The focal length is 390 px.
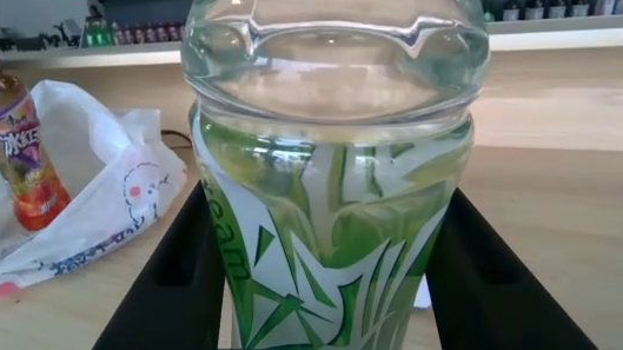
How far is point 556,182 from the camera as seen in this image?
1.652 ft

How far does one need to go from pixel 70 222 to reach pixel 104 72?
46.0 centimetres

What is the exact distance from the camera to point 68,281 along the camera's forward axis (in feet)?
1.250

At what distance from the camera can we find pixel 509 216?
0.441 m

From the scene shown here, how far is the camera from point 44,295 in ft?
1.196

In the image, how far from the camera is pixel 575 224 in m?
0.420

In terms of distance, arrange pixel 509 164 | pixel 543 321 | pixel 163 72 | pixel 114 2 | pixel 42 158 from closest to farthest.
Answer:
pixel 543 321
pixel 42 158
pixel 509 164
pixel 163 72
pixel 114 2

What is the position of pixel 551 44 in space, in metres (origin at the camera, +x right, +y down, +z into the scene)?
(0.267, -0.145, 0.441)

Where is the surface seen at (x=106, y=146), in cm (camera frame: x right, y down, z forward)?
(-27.7, -3.8, 50.7)

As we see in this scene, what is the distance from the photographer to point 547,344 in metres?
0.067

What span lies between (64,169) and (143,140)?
0.547 feet

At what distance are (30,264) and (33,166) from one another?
146 millimetres

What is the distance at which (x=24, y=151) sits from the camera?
0.445m

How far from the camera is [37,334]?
322 millimetres

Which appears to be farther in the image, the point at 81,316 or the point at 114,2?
the point at 114,2

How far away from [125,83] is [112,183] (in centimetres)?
40.3

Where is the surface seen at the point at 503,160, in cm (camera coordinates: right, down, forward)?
(27.4, -2.0, 56.3)

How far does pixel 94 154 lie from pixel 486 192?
543mm

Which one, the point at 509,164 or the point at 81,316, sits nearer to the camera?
the point at 81,316

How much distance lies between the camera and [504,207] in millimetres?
456

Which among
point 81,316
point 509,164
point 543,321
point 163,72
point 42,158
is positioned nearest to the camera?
point 543,321

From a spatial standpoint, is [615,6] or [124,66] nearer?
[124,66]

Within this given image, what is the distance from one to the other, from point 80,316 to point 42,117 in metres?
0.341
